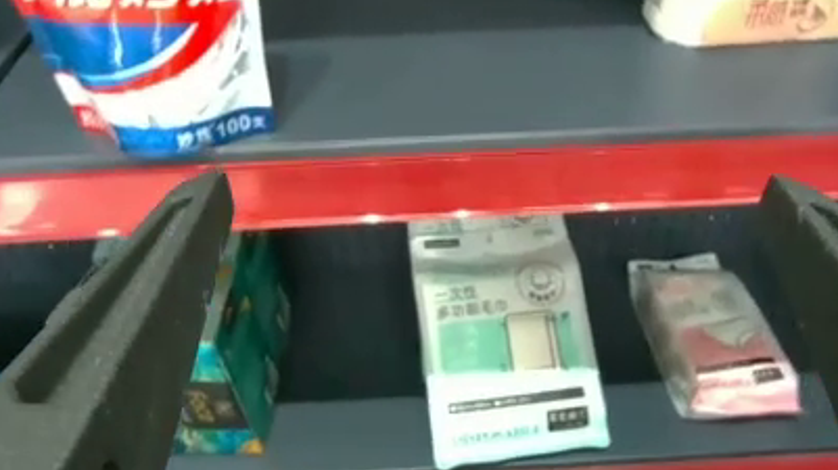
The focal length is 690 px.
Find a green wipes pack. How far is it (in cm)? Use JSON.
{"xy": [517, 404], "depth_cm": 66.1}
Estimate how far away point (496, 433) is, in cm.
65.1
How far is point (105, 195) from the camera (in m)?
0.386
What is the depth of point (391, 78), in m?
0.435
